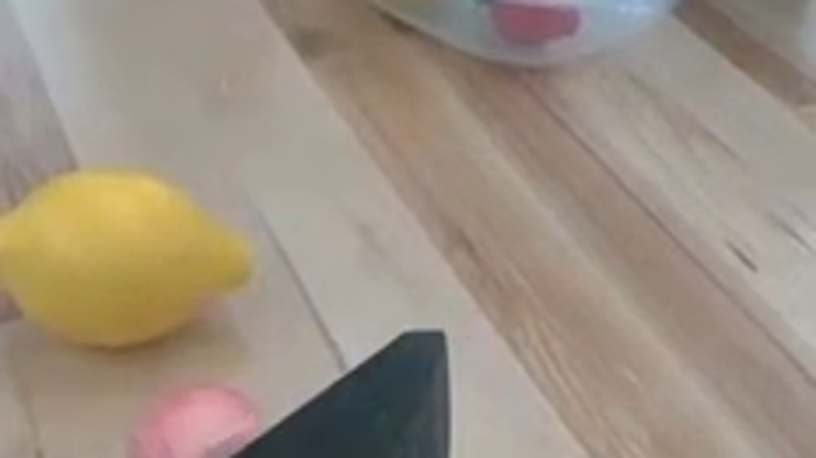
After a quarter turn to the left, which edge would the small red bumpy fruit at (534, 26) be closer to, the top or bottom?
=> top
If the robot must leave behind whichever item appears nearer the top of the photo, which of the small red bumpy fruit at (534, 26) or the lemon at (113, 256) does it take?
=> the lemon
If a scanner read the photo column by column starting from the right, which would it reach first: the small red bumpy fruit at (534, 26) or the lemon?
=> the small red bumpy fruit
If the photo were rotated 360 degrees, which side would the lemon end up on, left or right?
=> left
